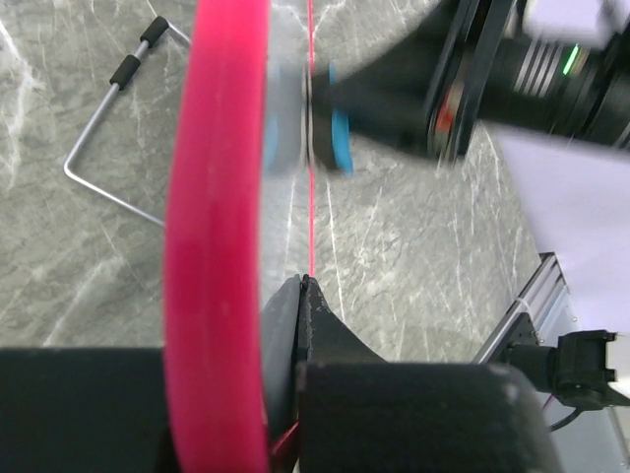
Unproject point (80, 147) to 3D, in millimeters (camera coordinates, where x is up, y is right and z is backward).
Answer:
(61, -156, -255)

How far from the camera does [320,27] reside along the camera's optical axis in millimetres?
432

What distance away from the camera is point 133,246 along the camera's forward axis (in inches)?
10.85

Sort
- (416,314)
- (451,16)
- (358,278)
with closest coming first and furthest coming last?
(451,16) → (358,278) → (416,314)

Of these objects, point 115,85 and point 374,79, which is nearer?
point 374,79

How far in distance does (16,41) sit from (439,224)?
0.464 metres

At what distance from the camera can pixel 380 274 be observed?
431 mm

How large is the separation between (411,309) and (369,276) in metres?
0.078

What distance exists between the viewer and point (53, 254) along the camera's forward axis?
245 millimetres

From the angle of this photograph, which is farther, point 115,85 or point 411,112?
point 115,85

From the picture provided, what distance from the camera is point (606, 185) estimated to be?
0.637 m

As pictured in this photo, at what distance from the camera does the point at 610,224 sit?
65.6 centimetres

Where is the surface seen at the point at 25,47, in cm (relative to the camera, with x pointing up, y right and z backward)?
(12.6, -19.1, -25.2)

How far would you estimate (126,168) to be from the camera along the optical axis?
281 millimetres

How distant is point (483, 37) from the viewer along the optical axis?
202 mm

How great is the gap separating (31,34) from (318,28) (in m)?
0.280

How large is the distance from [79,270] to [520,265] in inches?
25.33

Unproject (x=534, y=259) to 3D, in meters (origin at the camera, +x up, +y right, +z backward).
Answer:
(-0.037, 0.396, -0.687)

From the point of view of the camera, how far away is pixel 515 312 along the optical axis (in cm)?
61.0

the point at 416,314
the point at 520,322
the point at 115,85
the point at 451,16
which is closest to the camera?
the point at 451,16

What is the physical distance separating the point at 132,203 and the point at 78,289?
0.227 ft

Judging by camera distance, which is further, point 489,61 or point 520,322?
point 520,322

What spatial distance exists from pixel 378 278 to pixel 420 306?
0.080 metres
